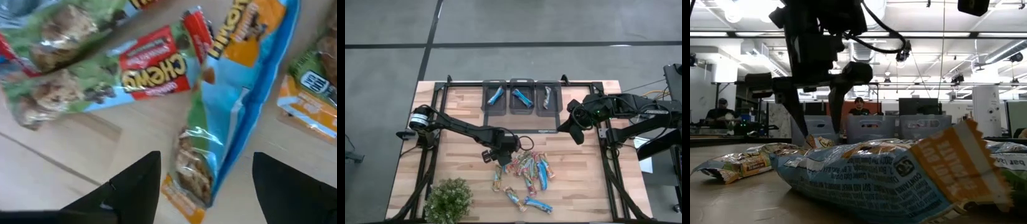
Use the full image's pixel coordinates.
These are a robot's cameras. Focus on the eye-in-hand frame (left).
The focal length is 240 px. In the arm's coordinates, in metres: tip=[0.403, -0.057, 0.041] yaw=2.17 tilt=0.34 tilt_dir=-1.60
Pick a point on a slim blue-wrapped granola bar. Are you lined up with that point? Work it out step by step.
Slim blue-wrapped granola bar: at (216, 144)
Where the gripper would land: (210, 156)
Offset right in the picture ≈ 0.003 m
Offset up in the picture ≈ 0.006 m
Picture right, in the arm's axes = (cos(yaw), sin(yaw)) = (cos(2.17), sin(2.17)) = (-0.564, 0.826)
Picture up, in the arm's axes = (-sin(yaw), cos(yaw)) = (-0.826, -0.564)
Move = offset right · picture right + offset up · picture up = 0.003 · (-0.564, 0.826) + 0.006 · (-0.826, -0.564) = (-0.007, -0.001) m
New position = tip + move = (0.403, -0.057) + (-0.007, -0.001) = (0.396, -0.058) m
Distance to move = √((-0.007)² + (-0.001)²) = 0.007 m
Lined up (within 0.02 m)? 0.007 < 0.02, so yes
